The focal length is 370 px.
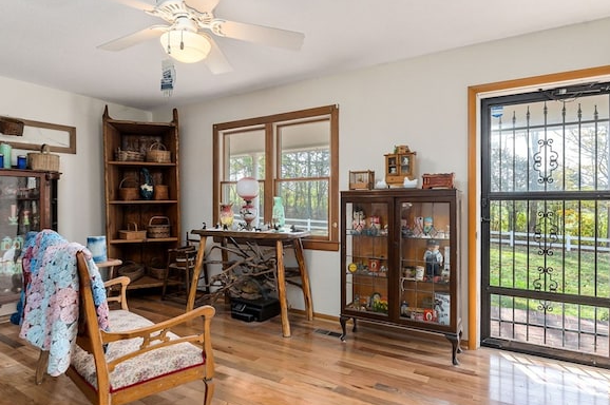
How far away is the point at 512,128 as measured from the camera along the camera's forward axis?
3013 mm

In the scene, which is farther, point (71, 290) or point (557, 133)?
point (557, 133)

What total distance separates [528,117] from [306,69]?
1.97 metres

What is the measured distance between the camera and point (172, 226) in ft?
15.7

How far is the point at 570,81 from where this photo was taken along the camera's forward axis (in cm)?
271

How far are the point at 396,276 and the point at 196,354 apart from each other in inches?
66.0

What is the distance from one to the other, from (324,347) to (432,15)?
263 centimetres

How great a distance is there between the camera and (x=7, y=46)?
9.86 feet

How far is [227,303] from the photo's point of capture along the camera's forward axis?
4248 mm

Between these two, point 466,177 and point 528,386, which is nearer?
point 528,386

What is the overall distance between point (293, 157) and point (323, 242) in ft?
3.27

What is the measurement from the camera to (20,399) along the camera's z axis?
224 cm

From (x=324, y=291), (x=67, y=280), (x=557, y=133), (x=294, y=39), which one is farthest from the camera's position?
(x=324, y=291)

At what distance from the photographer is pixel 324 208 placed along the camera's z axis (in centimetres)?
385

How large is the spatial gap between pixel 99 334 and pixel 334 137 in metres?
2.67

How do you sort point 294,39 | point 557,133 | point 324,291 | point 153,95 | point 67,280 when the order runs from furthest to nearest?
1. point 153,95
2. point 324,291
3. point 557,133
4. point 294,39
5. point 67,280

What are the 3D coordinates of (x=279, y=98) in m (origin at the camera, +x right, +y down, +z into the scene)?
(-0.29, -1.15, 4.05)

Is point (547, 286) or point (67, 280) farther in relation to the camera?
point (547, 286)

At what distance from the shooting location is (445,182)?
285 centimetres

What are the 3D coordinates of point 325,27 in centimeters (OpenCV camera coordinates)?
(15, -129, 271)

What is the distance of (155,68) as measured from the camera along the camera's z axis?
353 centimetres

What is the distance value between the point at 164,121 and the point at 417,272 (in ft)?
12.9

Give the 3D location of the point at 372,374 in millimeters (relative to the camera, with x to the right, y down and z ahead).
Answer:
(466, 1199, 2549)
